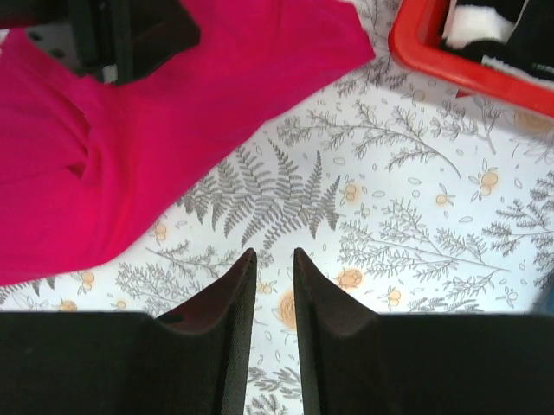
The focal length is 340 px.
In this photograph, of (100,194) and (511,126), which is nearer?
(511,126)

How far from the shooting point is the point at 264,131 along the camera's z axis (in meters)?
0.290

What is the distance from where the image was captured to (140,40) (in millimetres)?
199

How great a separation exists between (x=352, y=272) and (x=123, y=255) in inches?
8.62

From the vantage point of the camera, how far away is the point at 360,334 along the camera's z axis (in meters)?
0.041

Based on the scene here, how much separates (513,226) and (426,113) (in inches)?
5.01

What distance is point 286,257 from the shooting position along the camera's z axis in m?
0.315

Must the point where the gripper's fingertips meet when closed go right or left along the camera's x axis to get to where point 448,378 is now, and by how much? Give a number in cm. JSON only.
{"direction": "right", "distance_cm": 1.7}

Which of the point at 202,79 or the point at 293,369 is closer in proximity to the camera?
the point at 202,79

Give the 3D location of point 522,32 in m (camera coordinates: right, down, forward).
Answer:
(0.161, -0.117, 0.221)

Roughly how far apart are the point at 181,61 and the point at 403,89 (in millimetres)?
182

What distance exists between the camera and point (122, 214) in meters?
0.311

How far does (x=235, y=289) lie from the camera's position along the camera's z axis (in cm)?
9.7

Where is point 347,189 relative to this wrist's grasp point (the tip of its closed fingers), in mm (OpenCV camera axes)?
(63, -38, 148)

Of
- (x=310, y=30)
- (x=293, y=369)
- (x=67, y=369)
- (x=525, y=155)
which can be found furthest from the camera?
(x=293, y=369)

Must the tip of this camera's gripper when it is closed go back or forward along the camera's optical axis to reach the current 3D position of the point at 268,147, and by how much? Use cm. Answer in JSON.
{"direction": "forward", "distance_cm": 14.4}

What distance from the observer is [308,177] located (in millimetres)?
297

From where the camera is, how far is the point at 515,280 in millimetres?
305

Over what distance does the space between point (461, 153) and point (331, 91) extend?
0.399ft

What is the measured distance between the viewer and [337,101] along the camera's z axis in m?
0.281

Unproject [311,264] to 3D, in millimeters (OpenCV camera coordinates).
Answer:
(12, 19, 121)

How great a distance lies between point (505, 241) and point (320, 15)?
247 millimetres

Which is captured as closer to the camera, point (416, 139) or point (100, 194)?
point (416, 139)

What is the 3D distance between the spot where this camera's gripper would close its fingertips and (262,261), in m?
0.171

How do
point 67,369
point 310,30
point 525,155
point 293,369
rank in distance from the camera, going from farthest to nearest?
point 293,369 → point 525,155 → point 310,30 → point 67,369

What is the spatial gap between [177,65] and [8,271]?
26.0 cm

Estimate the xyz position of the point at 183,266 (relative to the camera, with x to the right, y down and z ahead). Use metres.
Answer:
(-0.090, 0.053, 0.325)
